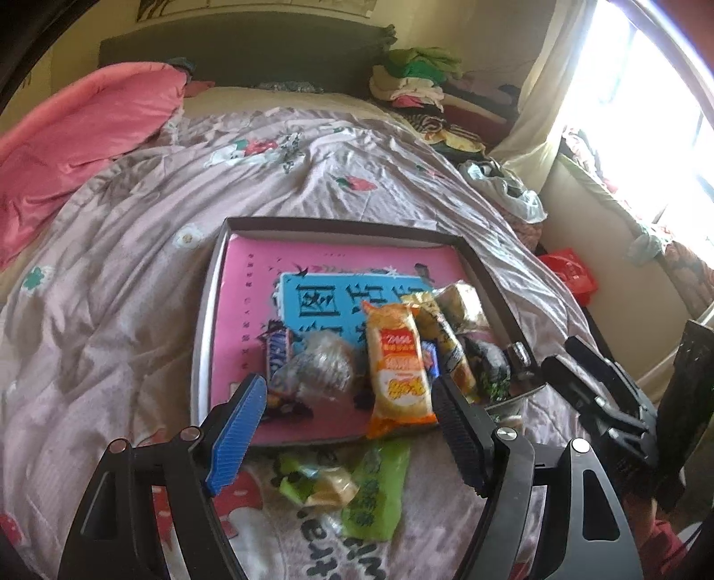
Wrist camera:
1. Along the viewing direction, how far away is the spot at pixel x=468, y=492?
17.2 centimetres.
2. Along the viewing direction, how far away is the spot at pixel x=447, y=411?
9.4 centimetres.
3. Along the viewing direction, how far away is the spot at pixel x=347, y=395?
17.2 centimetres.
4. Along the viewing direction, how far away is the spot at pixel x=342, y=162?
51.2 centimetres.
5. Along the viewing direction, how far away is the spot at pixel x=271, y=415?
17.2 centimetres.
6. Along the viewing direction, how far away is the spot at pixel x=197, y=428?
7.1 centimetres.
